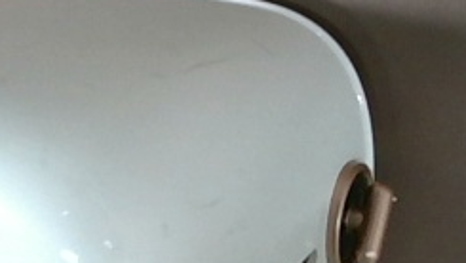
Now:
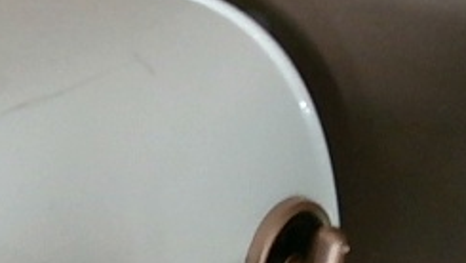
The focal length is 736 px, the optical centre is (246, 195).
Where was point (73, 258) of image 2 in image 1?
[251, 174]
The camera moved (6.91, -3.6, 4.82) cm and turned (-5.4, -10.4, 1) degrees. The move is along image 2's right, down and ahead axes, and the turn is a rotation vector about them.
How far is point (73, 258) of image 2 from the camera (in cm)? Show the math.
Same point in image 1: (251, 174)
Lens distortion: small
Without the rotation = (251, 174) rotated by (5.4, 10.4, -1) degrees = (386, 102)
Parallax in x = 386 − 73 = 313 px
Pixels from centre = 386 − 246 = 140 px
Depth = (focal length × move right − pixels from centre × move ahead) / parallax = (736 × 6.91 − 140 × 4.82) / 313 = (5085.76 − 674.8) / 313 = 4410.96 / 313 = 14.1 cm
